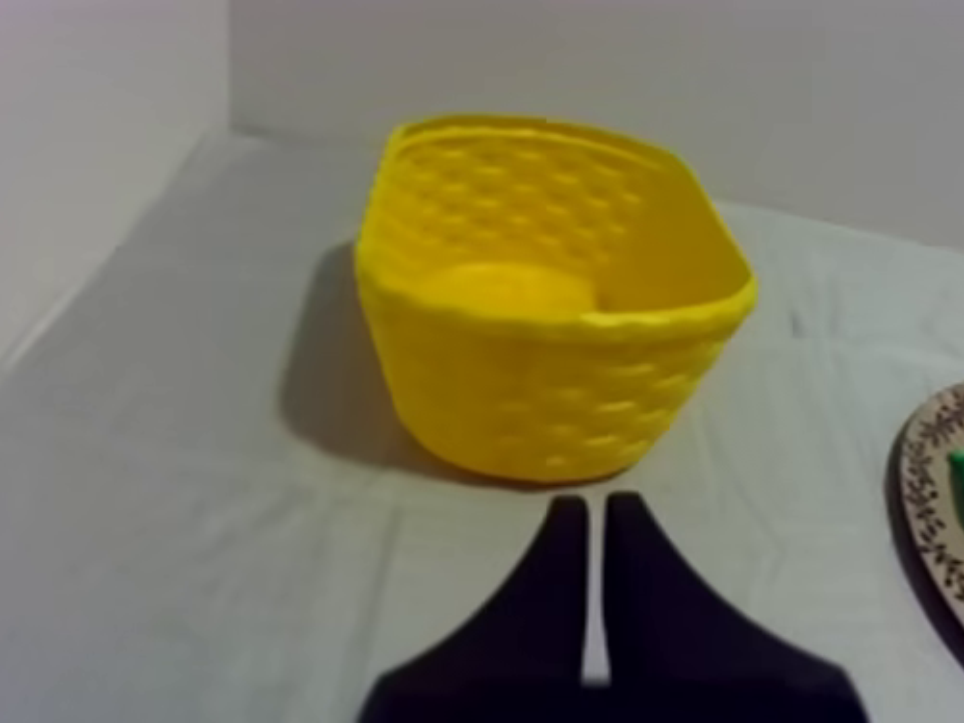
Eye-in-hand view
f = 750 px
- Can you estimate how wide the yellow basket actually is?
- 17.0 cm
- Give the depth of the yellow basket relative to the camera.
- 52.8 cm
